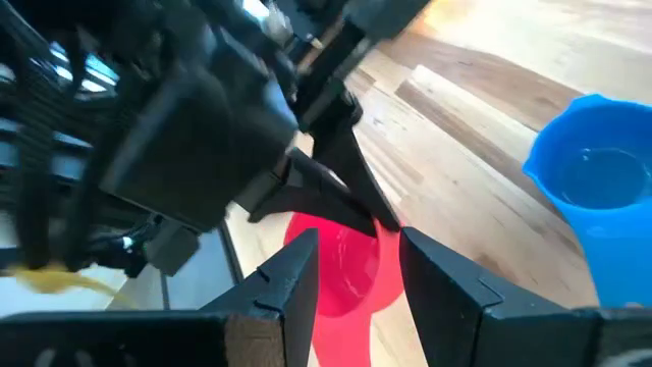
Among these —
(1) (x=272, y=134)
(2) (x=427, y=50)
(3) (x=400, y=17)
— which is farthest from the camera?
(2) (x=427, y=50)

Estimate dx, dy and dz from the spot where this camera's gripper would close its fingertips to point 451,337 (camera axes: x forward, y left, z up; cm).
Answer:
(-3.9, -1.5, -1.4)

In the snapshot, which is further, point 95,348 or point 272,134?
point 272,134

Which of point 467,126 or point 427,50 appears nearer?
point 467,126

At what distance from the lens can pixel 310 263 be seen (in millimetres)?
81

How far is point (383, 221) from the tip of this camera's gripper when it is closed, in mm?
71

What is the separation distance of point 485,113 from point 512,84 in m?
0.04

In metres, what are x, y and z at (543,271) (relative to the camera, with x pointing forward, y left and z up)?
(0.242, -0.156, -0.064)

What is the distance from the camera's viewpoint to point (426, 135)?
13.72 inches

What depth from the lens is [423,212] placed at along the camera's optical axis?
0.32 m

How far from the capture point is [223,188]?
0.322 feet

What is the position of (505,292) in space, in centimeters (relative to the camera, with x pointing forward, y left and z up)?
(6.4, -3.4, -2.1)

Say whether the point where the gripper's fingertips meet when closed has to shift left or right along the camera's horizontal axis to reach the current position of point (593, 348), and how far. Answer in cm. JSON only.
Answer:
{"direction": "right", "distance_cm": 1.9}

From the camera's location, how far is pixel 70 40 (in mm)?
105

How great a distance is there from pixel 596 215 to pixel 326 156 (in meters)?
0.17

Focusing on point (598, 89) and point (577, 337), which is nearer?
point (577, 337)

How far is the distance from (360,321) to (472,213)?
167 millimetres

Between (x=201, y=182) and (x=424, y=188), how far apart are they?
0.878ft

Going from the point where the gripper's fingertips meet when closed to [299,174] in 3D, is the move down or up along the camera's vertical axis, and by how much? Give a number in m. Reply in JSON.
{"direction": "up", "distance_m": 0.024}

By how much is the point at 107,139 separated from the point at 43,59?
0.03 metres

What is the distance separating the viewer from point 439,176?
322 millimetres

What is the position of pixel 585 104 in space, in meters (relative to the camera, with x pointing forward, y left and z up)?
(0.219, -0.170, 0.054)

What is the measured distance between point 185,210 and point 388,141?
0.31 meters

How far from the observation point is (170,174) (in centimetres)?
9.1

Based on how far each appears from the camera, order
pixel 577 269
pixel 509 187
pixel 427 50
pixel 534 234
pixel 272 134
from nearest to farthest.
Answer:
pixel 272 134 → pixel 577 269 → pixel 534 234 → pixel 509 187 → pixel 427 50

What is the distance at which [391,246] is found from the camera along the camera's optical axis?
179mm

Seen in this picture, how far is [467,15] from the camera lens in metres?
0.37
